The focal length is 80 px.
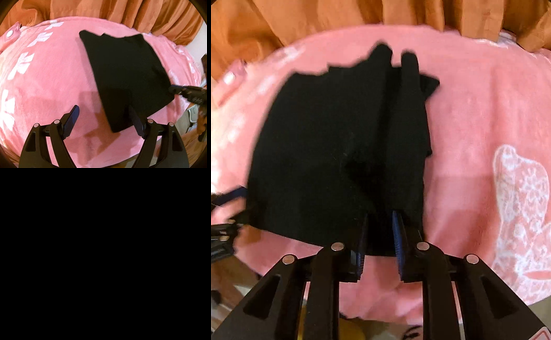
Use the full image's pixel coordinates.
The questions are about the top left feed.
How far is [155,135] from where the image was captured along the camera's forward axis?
0.05m

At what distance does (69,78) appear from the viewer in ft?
0.52

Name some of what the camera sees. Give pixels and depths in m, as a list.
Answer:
- small black garment (124,77): 0.171 m
- pink blanket (51,77): 0.151 m

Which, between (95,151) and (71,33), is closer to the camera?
(95,151)

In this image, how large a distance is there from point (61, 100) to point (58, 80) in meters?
0.04

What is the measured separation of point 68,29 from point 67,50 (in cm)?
16.5

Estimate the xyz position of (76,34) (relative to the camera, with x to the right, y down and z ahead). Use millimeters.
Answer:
(-97, -181, 238)

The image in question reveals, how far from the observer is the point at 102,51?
0.644 ft

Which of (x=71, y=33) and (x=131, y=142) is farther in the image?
(x=71, y=33)

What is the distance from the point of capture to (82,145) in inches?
4.30

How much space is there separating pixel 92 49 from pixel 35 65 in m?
0.16

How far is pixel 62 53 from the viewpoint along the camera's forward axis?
18.2 centimetres

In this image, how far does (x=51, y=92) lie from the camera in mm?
141

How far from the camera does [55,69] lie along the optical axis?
0.16m

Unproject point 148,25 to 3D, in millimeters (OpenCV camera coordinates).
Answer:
(282, -377, 347)

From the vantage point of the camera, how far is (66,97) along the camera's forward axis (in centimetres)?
14.4

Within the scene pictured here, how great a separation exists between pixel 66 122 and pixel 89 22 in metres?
0.43
